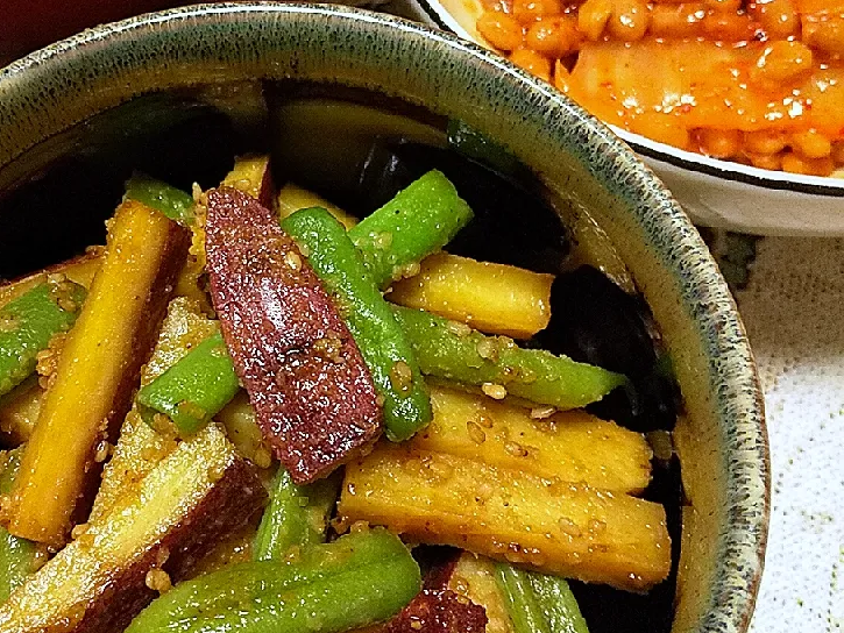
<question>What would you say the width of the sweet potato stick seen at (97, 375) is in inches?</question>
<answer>0.4 inches</answer>
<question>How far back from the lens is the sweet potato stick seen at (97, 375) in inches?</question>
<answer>8.7 inches</answer>
